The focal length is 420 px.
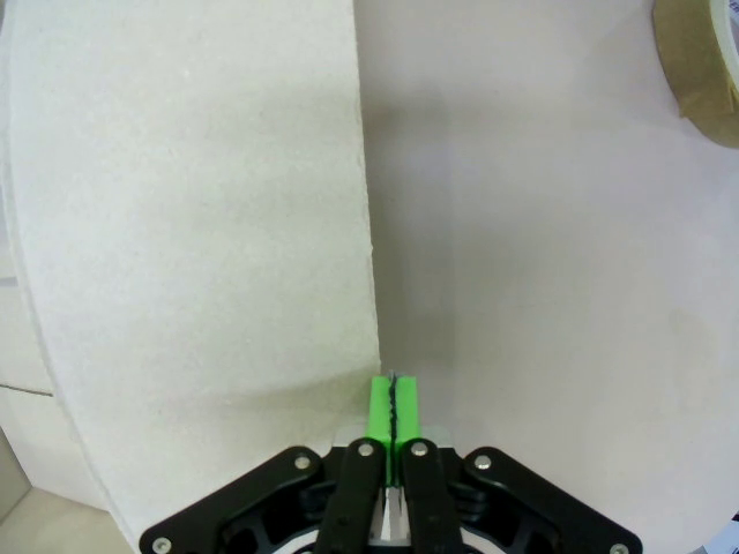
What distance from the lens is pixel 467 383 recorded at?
20.6 cm

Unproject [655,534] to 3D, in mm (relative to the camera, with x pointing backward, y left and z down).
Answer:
(-222, -228, 190)

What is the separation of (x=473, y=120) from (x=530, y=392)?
0.138 meters

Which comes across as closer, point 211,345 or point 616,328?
point 211,345

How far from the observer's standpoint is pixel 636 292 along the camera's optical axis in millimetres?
177

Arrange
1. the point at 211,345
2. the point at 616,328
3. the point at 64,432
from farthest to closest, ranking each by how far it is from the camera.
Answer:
the point at 64,432, the point at 616,328, the point at 211,345

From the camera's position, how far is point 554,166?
0.168 meters

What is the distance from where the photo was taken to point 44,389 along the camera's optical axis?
0.259 meters

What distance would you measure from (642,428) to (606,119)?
0.570 feet

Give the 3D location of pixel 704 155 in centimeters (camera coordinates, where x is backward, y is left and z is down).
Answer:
(-15.0, -17.3, -6.7)

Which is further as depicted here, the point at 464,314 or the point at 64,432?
the point at 64,432

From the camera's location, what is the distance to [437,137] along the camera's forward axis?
173 millimetres

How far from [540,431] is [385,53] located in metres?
0.207

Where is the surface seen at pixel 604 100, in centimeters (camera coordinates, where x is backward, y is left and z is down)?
(-15.4, -11.1, -8.5)

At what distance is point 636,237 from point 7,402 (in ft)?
1.640

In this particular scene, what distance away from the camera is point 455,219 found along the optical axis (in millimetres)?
182

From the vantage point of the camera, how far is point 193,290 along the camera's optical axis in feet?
0.430

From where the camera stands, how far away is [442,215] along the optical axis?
0.183 metres

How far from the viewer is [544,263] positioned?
18.2cm

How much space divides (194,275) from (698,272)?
23.4 cm

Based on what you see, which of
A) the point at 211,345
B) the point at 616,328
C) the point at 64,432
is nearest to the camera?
the point at 211,345

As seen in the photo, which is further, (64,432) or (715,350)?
(64,432)

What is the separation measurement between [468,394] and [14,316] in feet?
1.060
